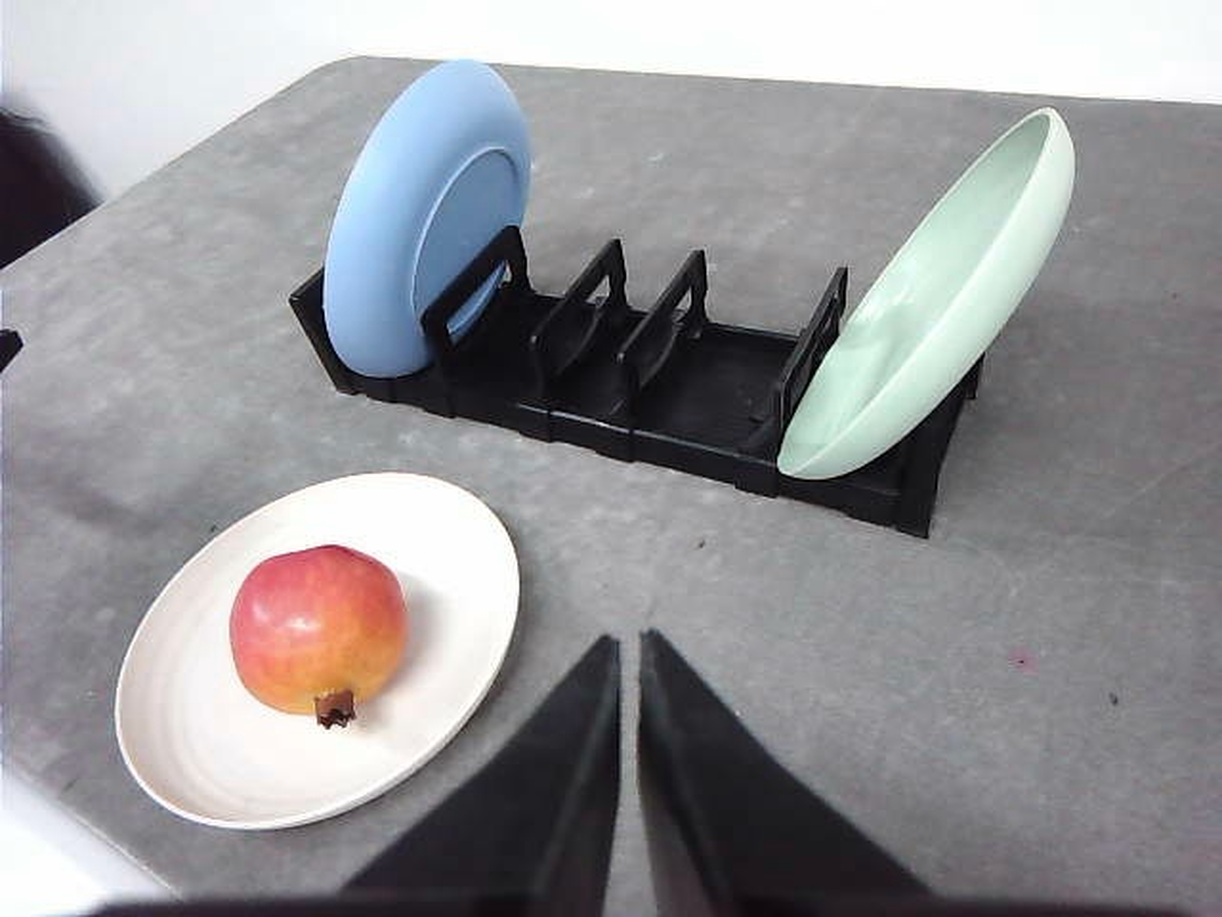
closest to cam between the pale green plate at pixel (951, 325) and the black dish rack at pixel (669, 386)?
The pale green plate
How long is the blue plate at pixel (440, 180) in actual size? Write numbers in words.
Eighteen centimetres
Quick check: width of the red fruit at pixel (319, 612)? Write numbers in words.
Eight centimetres
